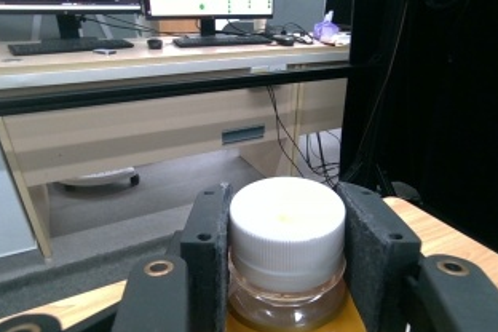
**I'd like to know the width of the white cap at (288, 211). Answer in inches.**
1.1 in

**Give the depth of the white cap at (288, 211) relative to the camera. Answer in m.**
0.091 m

